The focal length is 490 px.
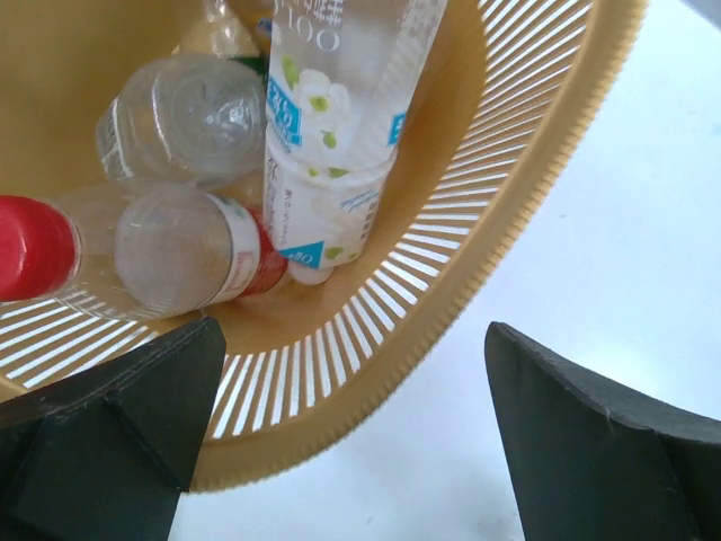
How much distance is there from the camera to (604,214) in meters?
0.443

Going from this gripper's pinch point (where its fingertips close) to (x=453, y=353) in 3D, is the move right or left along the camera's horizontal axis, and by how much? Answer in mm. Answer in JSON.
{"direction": "right", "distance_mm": 86}

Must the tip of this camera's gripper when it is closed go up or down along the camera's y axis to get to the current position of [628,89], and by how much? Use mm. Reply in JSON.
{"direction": "up", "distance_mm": 184}

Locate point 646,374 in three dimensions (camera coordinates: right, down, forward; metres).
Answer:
(0.268, 0.098, 0.450)

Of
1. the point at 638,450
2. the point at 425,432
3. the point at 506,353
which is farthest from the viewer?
the point at 425,432

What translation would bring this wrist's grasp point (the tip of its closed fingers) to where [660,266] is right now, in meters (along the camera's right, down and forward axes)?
(0.282, -0.022, 0.298)

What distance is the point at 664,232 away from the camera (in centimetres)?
44.7

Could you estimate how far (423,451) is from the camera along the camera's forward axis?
0.438m

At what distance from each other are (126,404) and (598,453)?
3.28 inches

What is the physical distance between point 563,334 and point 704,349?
0.461 feet

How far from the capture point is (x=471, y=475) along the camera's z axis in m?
0.441

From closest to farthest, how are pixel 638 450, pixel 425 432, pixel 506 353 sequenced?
pixel 638 450, pixel 506 353, pixel 425 432

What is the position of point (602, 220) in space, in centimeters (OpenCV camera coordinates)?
(22.2, -4.6, 44.3)

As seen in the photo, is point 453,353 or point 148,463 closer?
point 148,463

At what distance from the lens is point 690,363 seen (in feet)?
1.483

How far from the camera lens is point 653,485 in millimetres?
60

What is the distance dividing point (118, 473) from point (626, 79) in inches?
19.76

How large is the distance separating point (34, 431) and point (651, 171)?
1.653 ft

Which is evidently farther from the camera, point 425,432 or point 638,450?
point 425,432

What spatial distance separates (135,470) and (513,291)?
389mm

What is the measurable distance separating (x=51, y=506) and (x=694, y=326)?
1.719 ft

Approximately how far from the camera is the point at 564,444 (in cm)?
8.8

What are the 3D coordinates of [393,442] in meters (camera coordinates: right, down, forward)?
(0.030, 0.154, 0.436)

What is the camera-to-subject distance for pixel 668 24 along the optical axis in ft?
1.452

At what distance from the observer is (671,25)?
1.453 feet

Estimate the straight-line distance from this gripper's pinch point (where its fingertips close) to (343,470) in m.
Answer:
0.327

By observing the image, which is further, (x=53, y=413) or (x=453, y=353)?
(x=453, y=353)
